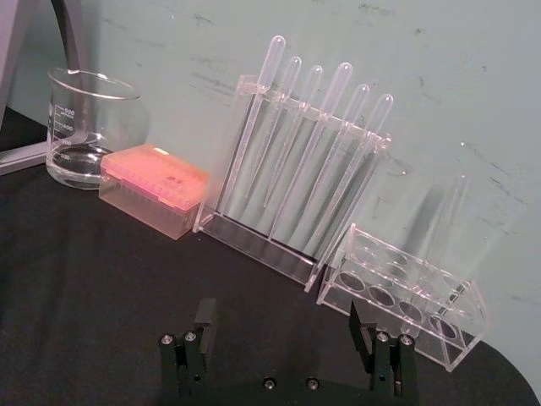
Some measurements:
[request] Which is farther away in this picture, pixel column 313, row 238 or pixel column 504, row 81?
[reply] Pixel column 313, row 238.
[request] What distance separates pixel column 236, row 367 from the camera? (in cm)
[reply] About 26.5 centimeters.
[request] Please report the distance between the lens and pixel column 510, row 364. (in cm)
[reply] About 39.2 centimeters.
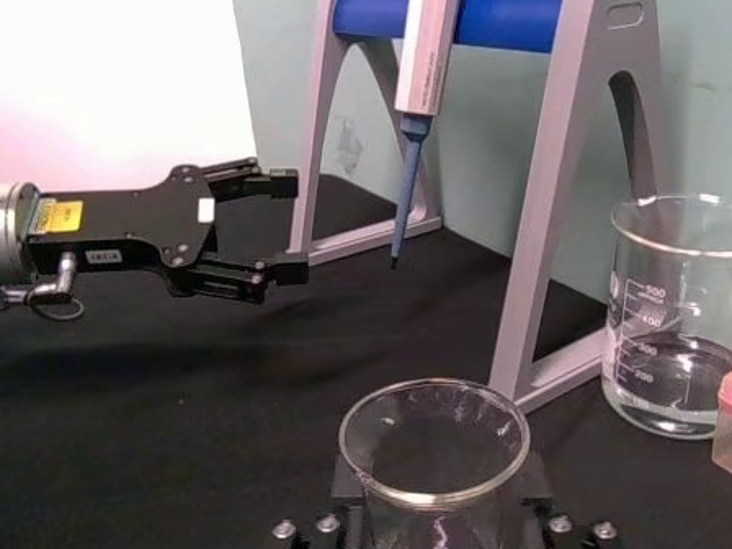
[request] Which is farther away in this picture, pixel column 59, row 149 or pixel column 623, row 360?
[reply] Pixel column 59, row 149.
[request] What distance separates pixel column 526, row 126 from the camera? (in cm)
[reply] About 52.8 centimeters.
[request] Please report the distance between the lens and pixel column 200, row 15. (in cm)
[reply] About 100.1 centimeters.
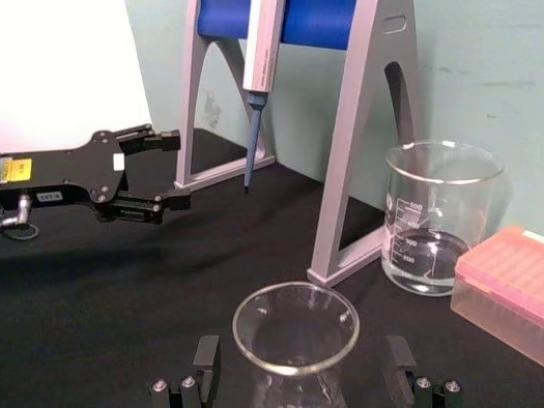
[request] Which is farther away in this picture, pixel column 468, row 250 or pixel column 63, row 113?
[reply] Pixel column 63, row 113.
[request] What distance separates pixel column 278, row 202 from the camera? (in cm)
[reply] About 53.9 centimeters.
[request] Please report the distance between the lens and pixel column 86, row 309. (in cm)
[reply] About 37.6 centimeters.
